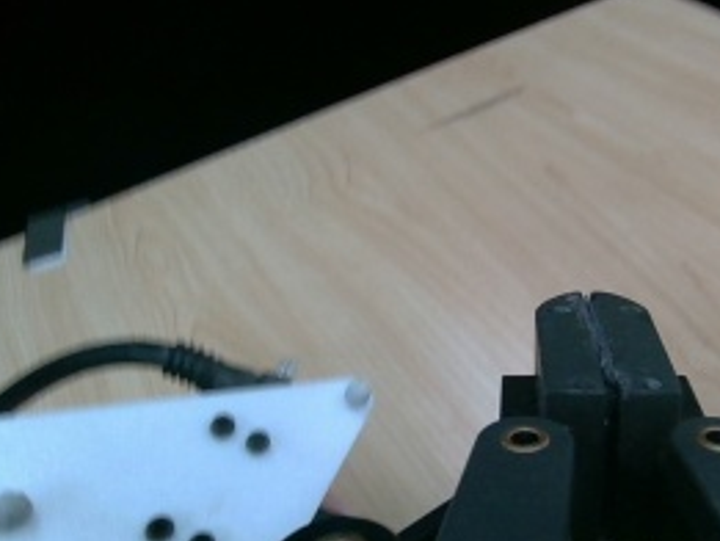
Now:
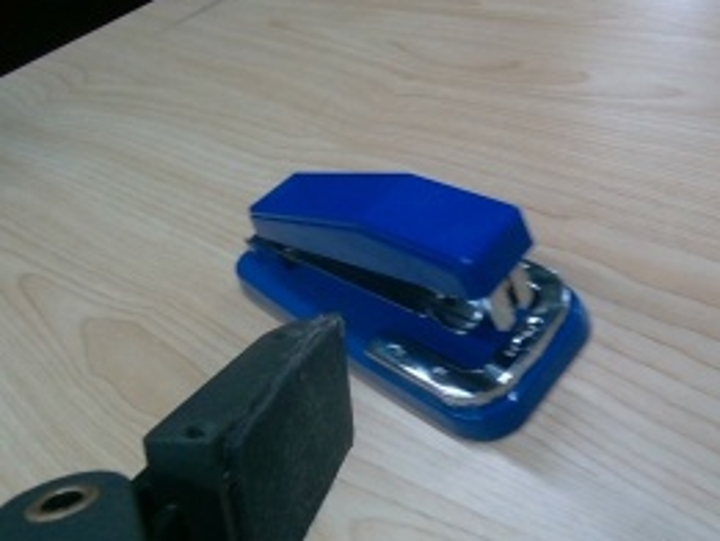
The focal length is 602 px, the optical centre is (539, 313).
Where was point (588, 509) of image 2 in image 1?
out of view
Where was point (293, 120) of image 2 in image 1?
hidden
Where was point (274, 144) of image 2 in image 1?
hidden
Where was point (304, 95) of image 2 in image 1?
hidden
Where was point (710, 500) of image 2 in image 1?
out of view
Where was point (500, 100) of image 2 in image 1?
out of view
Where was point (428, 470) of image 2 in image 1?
out of view
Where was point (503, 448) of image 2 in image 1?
out of view
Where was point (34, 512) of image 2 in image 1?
on the gripper
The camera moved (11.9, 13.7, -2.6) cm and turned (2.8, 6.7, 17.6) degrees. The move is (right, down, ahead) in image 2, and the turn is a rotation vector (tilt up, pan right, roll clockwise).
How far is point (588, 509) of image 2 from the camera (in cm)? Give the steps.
Match in image 1: out of view, so can't triangulate
Depth ≈ 15.3 cm
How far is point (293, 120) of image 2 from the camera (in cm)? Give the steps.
Match in image 1: hidden, so can't triangulate
Depth ≈ 31.7 cm
